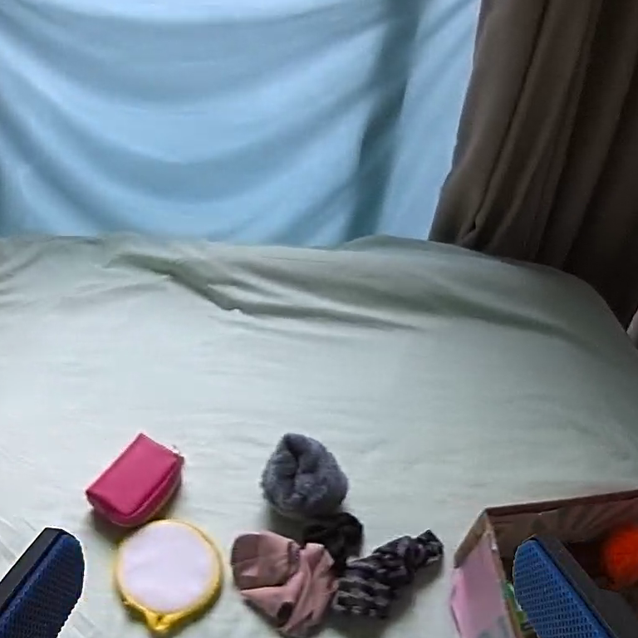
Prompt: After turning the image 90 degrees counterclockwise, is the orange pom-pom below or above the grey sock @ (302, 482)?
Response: Above.

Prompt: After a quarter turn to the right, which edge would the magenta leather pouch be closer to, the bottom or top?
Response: Top.

